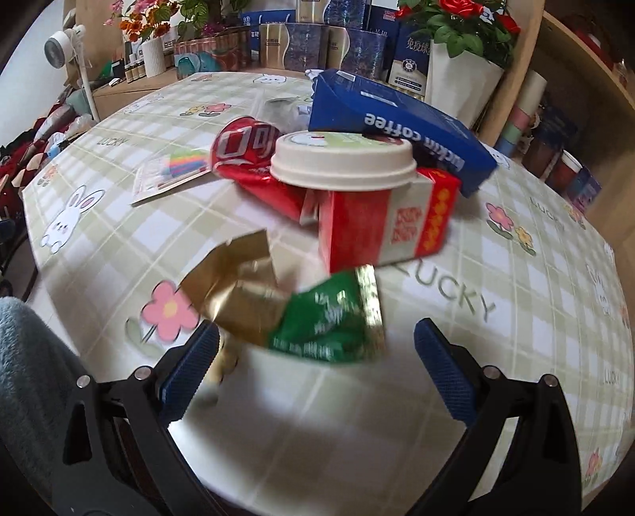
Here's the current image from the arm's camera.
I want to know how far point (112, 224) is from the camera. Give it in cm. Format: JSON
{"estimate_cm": 15.6}
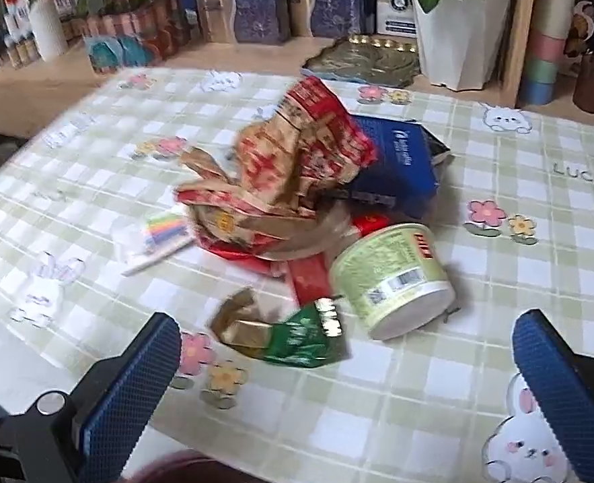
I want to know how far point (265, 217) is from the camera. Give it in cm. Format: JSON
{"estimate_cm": 26.7}
